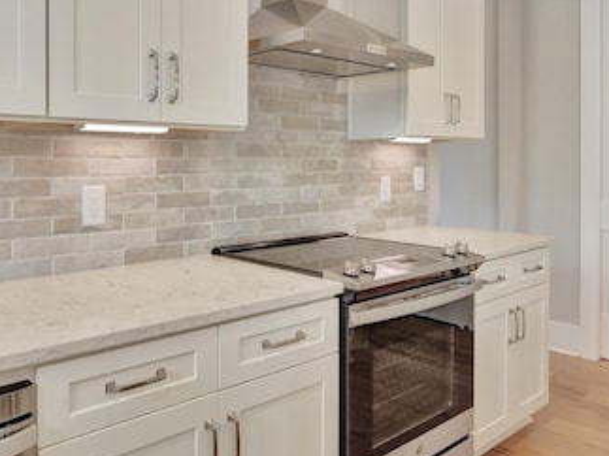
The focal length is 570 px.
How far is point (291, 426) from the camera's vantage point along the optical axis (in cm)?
165

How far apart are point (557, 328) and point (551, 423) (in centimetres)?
125

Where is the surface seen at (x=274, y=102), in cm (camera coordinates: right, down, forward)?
(-14, -53, 239)

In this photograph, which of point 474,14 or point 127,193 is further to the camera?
point 474,14

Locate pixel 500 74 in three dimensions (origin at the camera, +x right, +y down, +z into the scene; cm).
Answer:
(134, -109, 420)

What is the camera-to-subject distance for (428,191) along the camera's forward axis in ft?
11.0

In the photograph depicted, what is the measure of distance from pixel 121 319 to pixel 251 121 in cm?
123

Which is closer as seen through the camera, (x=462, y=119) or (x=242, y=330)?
(x=242, y=330)

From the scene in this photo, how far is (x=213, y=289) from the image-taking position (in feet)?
5.26

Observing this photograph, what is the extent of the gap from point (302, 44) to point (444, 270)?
916 mm

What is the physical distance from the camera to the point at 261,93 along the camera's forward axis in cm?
233

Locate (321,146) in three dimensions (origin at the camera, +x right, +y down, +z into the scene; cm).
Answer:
(6, -38, 263)

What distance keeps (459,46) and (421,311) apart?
1423mm

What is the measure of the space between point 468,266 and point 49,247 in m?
1.48

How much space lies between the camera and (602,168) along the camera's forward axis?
3920 mm

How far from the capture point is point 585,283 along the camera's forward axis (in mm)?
4040

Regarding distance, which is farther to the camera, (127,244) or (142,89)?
(127,244)

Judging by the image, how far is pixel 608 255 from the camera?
3.98 m

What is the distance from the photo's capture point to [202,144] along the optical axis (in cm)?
212

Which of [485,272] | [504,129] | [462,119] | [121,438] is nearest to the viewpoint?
[121,438]

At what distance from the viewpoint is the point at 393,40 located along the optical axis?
2160 mm

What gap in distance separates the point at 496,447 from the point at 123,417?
2063 millimetres

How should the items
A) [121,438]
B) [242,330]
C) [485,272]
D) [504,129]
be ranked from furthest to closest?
[504,129] > [485,272] > [242,330] > [121,438]
